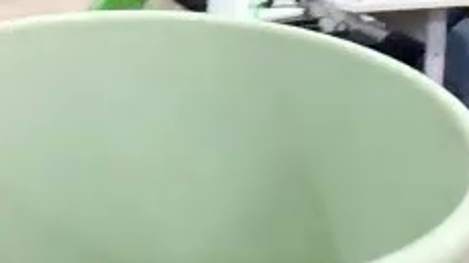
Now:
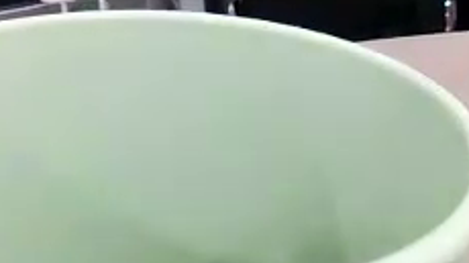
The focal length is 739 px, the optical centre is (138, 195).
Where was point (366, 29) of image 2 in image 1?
hidden
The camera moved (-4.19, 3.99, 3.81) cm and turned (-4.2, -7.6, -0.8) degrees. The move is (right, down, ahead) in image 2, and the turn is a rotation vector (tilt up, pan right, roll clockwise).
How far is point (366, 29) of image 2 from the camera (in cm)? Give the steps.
Match in image 1: hidden, so can't triangulate
Depth ≈ 151.8 cm
